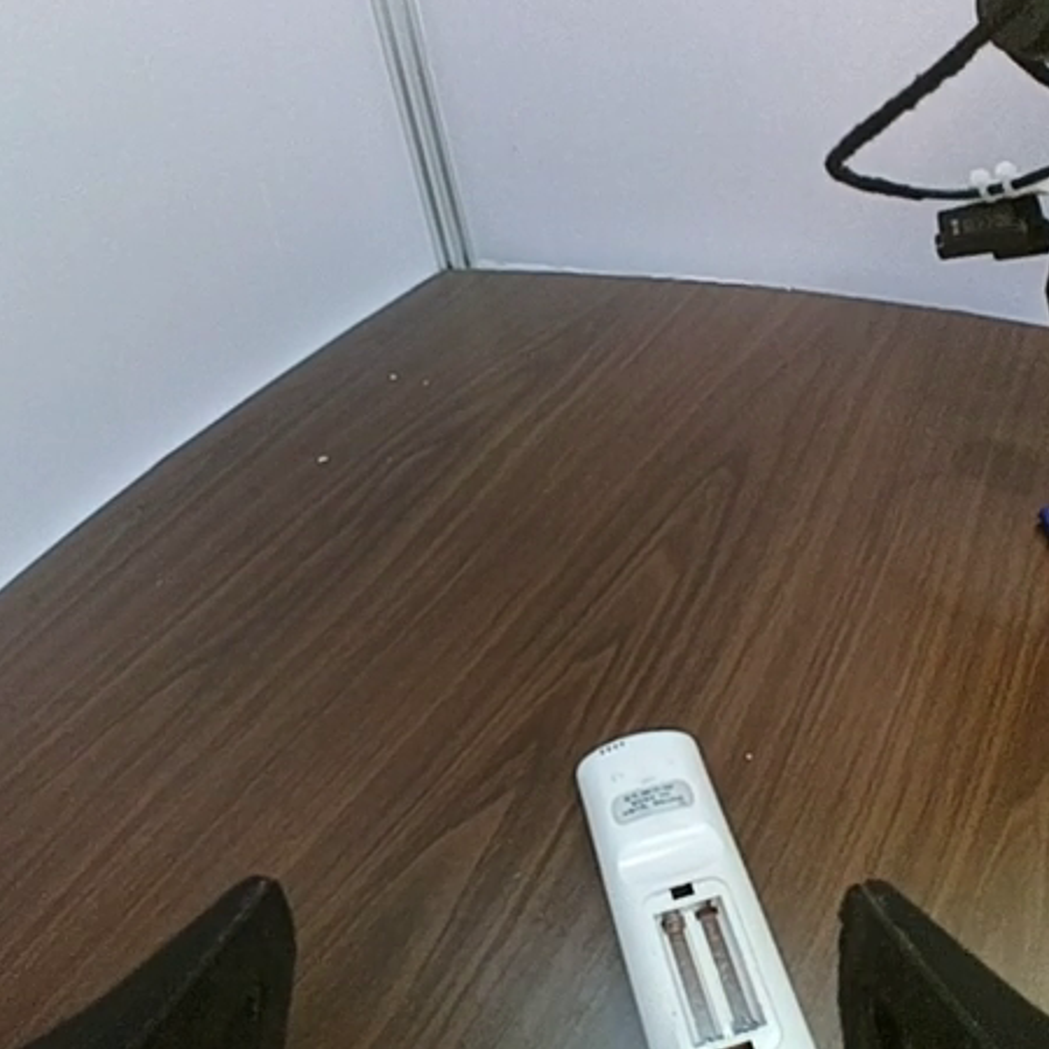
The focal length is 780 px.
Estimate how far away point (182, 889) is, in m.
0.268
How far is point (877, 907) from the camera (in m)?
0.082
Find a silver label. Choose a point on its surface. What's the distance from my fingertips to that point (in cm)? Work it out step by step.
Where the fingertips would meet: at (564, 928), depth ≈ 9.3 cm
Silver label: at (667, 796), depth ≈ 25.1 cm
Forward = object depth − fingertip depth = 25.1 − 9.3 = 15.8 cm
Right of the fingertips ≈ 3.6 cm
Down from the fingertips ≈ 3.9 cm
Total distance = √(forward² + right² + down²) = √(15.8² + 3.6² + 3.9²) = 16.7 cm
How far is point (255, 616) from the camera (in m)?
0.399
